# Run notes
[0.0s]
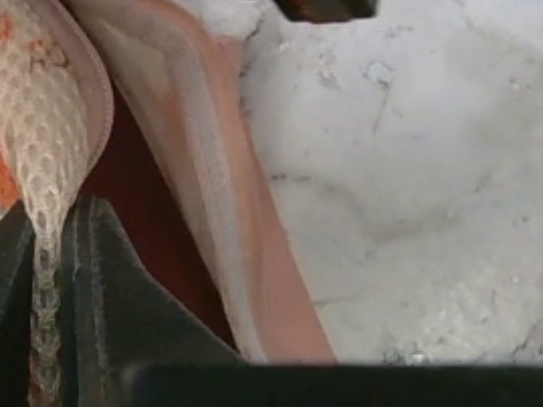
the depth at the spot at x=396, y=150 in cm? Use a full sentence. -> From the look of it, the spot at x=396, y=150 is 25.3 cm from the camera.
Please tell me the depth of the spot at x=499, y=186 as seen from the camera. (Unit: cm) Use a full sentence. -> The range from the camera to the spot at x=499, y=186 is 25.5 cm.
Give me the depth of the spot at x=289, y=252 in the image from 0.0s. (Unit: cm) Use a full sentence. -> The distance from the camera to the spot at x=289, y=252 in the image from 0.0s is 24.4 cm.
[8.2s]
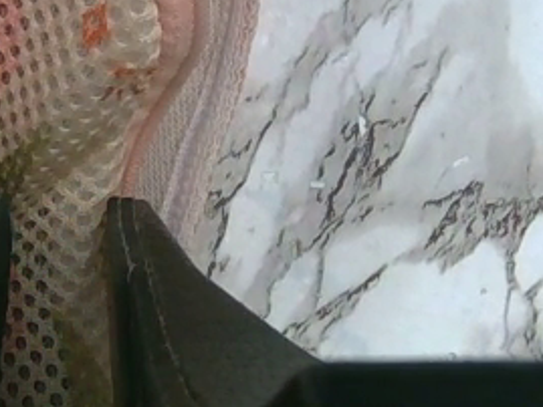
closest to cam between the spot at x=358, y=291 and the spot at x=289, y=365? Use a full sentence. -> Of the spot at x=289, y=365 and the spot at x=358, y=291, the one nearer the lens is the spot at x=289, y=365.
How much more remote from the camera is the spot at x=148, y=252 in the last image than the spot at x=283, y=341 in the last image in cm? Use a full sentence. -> The additional distance from the camera to the spot at x=148, y=252 in the last image, beyond the spot at x=283, y=341 in the last image, is 2.5 cm.
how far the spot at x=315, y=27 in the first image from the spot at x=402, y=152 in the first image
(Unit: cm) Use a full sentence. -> The direct distance between the spot at x=315, y=27 in the first image and the spot at x=402, y=152 in the first image works out to 4.3 cm.
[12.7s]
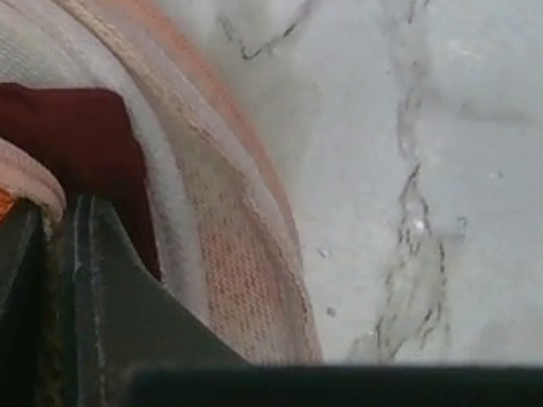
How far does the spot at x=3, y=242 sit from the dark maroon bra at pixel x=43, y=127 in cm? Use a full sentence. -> The dark maroon bra at pixel x=43, y=127 and the spot at x=3, y=242 are 4.4 cm apart.
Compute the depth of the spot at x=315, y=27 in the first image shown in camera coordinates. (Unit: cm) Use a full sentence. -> Measured from the camera, the spot at x=315, y=27 in the first image shown is 25.4 cm away.
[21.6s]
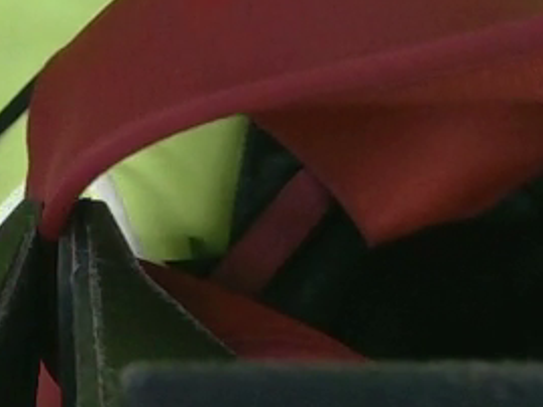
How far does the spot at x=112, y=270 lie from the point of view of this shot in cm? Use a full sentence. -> The distance between the lens and the spot at x=112, y=270 is 10.6 cm.
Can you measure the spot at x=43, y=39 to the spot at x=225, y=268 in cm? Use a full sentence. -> Taking depth into account, the spot at x=43, y=39 and the spot at x=225, y=268 are 8.2 cm apart.
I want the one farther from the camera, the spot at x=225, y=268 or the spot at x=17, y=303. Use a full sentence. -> As for the spot at x=225, y=268 and the spot at x=17, y=303, the farther away is the spot at x=225, y=268.
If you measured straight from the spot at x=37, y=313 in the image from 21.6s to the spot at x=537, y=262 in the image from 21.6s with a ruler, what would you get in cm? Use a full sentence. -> The actual distance between the spot at x=37, y=313 in the image from 21.6s and the spot at x=537, y=262 in the image from 21.6s is close to 12.1 cm.
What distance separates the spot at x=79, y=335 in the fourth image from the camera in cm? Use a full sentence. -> The spot at x=79, y=335 in the fourth image is at a depth of 8.8 cm.
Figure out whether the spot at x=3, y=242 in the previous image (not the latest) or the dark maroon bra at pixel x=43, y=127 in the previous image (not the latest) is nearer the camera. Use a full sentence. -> Of the dark maroon bra at pixel x=43, y=127 in the previous image (not the latest) and the spot at x=3, y=242 in the previous image (not the latest), the lower depth value goes to the spot at x=3, y=242 in the previous image (not the latest).
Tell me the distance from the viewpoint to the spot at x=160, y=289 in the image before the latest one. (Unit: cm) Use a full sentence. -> Looking through the camera, the spot at x=160, y=289 in the image before the latest one is about 10.1 cm away.
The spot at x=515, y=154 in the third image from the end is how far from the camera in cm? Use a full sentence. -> Looking through the camera, the spot at x=515, y=154 in the third image from the end is about 18.7 cm away.
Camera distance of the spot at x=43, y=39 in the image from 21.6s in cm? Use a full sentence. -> Looking through the camera, the spot at x=43, y=39 in the image from 21.6s is about 23.3 cm away.
